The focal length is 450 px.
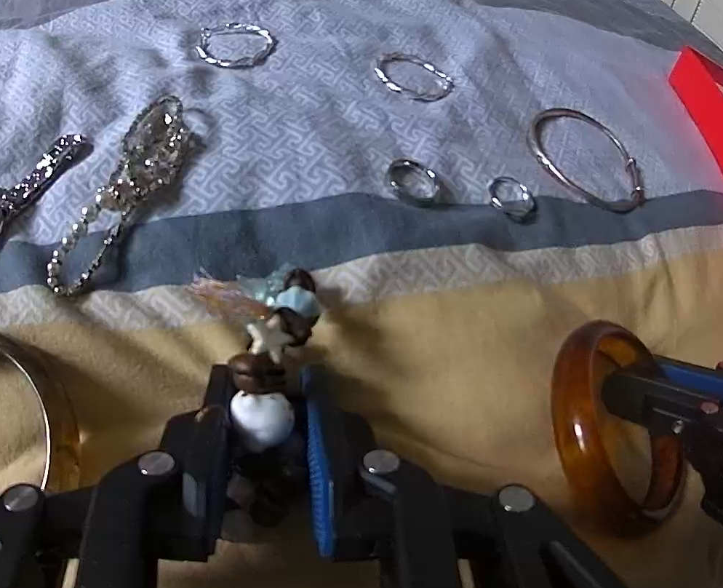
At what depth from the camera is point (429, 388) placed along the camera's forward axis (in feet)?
0.39

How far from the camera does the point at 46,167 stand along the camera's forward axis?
13.4 cm

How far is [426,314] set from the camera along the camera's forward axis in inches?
5.21

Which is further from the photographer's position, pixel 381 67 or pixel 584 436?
pixel 381 67

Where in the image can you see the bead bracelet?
[276,354]

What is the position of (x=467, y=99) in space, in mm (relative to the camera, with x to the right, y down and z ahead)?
(56, -94, 202)

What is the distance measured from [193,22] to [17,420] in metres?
0.21

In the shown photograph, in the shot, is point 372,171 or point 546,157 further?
point 546,157

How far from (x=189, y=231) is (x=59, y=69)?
130 millimetres

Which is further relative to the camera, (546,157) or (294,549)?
(546,157)

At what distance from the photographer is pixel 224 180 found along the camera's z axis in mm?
144

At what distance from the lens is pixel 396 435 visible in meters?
0.11

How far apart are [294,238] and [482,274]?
2.47 inches

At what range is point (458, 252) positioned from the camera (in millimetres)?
147

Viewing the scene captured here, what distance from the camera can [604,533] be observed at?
0.10 m

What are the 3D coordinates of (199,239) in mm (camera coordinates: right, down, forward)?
(-50, -17, 130)

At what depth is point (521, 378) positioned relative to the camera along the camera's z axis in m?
0.13

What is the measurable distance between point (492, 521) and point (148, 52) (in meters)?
0.23
